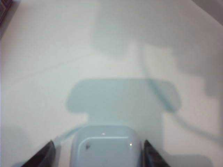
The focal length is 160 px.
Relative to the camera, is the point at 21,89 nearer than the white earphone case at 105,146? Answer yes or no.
No
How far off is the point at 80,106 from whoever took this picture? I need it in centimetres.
11.7 centimetres
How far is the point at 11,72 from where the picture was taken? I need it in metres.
0.122 metres
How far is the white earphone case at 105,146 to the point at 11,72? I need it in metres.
0.090 metres
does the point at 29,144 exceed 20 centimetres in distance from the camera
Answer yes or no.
No
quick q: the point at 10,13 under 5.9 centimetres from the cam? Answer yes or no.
No
